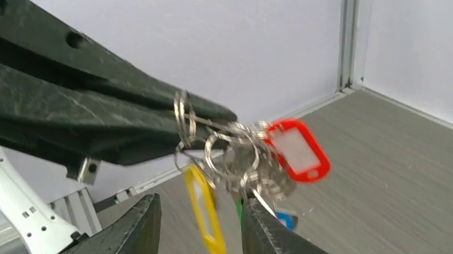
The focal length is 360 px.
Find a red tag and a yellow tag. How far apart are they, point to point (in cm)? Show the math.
Red tag: at (303, 158), depth ≈ 17.1 cm
Yellow tag: at (202, 195), depth ≈ 16.2 cm
Difference in the image plane ≈ 5.0 cm
Depth difference = 17.1 - 16.2 = 0.9 cm
Distance = sqrt(difference in the image plane^2 + depth difference^2) = sqrt(5.0^2 + 0.9^2) = 5.1 cm
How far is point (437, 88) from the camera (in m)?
0.767
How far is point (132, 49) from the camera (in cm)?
68.3
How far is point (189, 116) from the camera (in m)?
0.163
